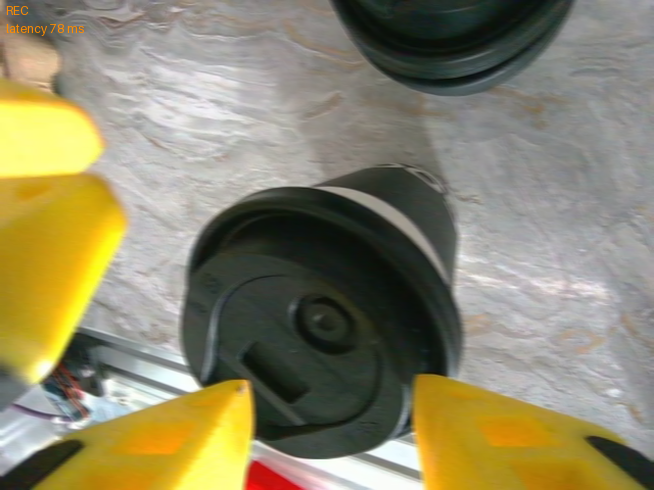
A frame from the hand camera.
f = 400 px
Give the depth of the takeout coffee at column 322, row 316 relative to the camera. 104 mm
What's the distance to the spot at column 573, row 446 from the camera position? 60 mm
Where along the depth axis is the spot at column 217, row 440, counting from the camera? 68 mm
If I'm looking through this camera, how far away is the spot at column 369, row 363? 99 mm
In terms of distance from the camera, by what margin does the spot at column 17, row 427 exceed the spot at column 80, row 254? 488 mm
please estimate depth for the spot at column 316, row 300 102 mm
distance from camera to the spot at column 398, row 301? 98 mm
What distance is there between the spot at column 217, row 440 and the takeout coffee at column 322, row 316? 43 mm
